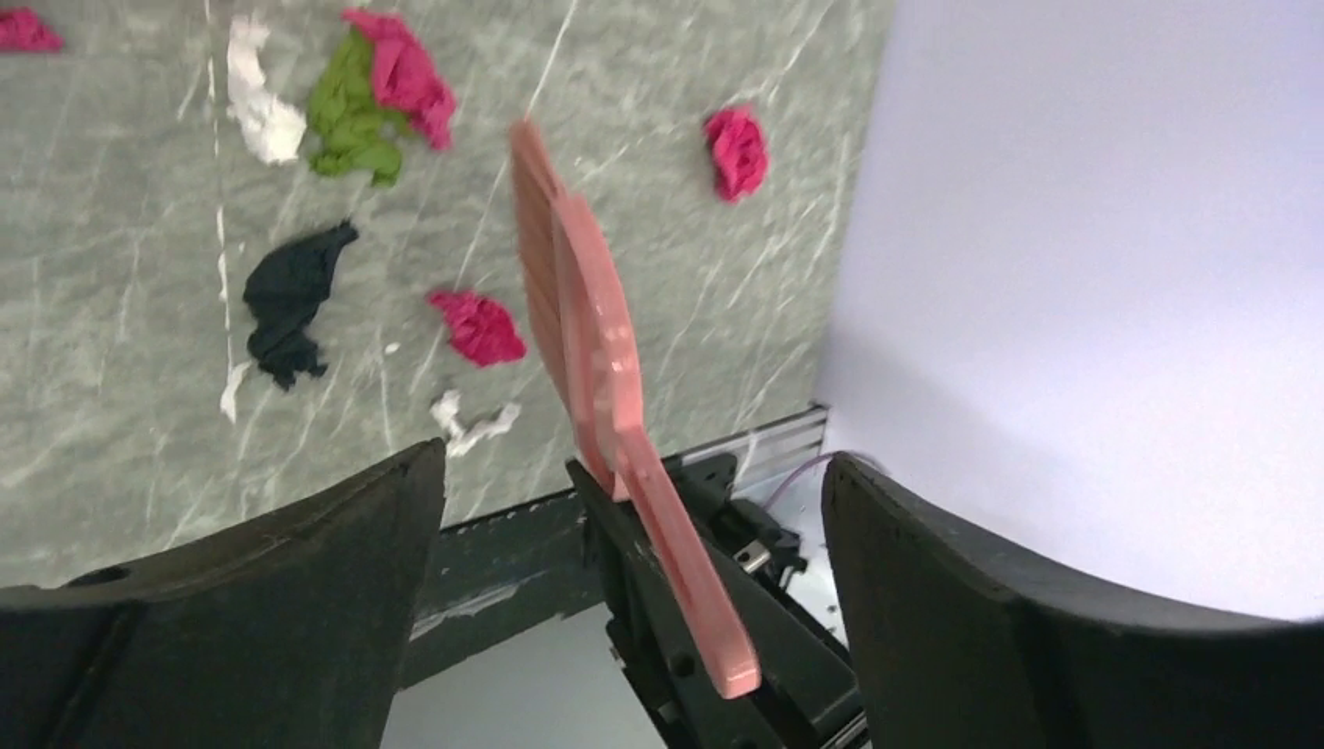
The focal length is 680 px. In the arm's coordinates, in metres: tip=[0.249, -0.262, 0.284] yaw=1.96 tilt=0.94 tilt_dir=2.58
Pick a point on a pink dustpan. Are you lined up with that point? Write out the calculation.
Pink dustpan: at (581, 326)
Spot straight below the gripper: (222, 261)
Error right in the picture ≈ 0.038 m
Error up in the picture ≈ 0.008 m (as if seen from straight overhead; perspective puts the point's pixel below the landing spot)
Picture right, in the arm's axes = (cos(yaw), sin(yaw)) = (cos(1.96), sin(1.96)) = (-0.379, 0.925)
Picture up, in the arm's axes = (-sin(yaw), cos(yaw)) = (-0.925, -0.379)
Move = error right × picture right + error up × picture up = 0.038 × (-0.379, 0.925) + 0.008 × (-0.925, -0.379) = (-0.022, 0.032) m
New position = tip + move = (0.249, -0.262) + (-0.022, 0.032) = (0.227, -0.230) m
Distance to move = √((-0.022)² + 0.032²) = 0.039 m
Lined up (within 0.02 m)? 0.039 ≥ 0.02, so no
